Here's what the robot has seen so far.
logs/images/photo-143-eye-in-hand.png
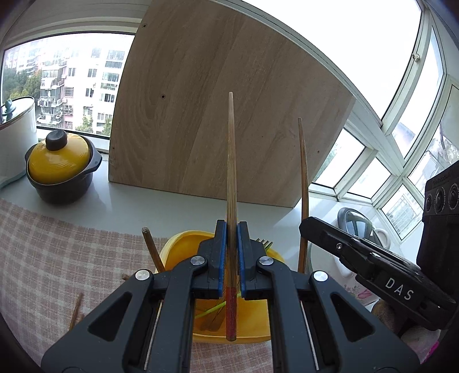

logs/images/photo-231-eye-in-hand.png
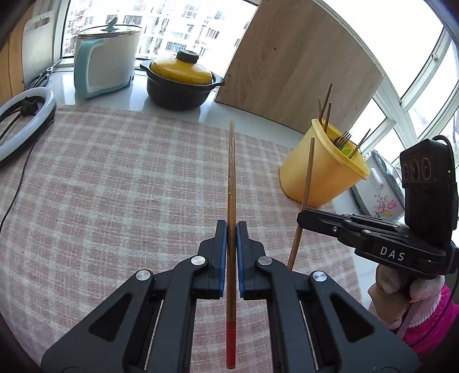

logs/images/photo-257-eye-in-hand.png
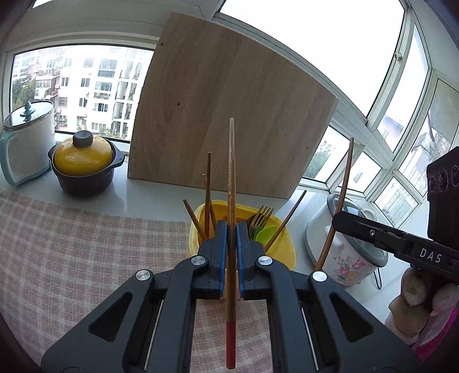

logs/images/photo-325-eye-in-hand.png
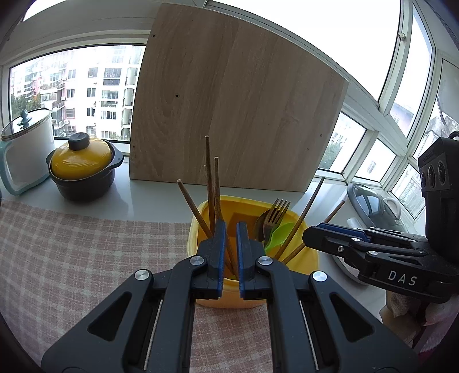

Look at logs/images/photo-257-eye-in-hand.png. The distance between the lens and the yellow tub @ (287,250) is 24 cm.
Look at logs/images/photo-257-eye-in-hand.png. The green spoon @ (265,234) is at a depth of 27 cm.
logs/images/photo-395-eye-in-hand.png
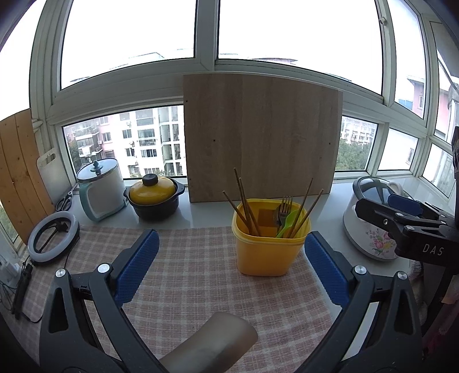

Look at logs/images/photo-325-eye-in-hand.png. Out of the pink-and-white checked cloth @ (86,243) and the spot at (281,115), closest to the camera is the pink-and-white checked cloth @ (86,243).
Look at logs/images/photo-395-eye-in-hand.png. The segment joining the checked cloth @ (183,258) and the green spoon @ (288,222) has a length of 26 cm.
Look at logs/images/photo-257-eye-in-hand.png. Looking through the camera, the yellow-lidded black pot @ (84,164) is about 25 cm away.
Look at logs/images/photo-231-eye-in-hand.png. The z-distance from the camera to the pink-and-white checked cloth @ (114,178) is 21 cm.
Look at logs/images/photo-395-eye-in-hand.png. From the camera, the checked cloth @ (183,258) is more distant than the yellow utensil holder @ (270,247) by 10 cm.
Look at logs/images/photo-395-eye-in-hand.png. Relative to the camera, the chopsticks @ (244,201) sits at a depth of 35 cm.
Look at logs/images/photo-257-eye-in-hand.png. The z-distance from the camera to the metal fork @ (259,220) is 28 cm.
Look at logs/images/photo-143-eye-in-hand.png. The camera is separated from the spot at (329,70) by 31 cm.
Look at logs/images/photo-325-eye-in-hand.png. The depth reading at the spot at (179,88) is 31 cm.
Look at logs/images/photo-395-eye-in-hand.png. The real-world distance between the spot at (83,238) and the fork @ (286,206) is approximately 59 cm.
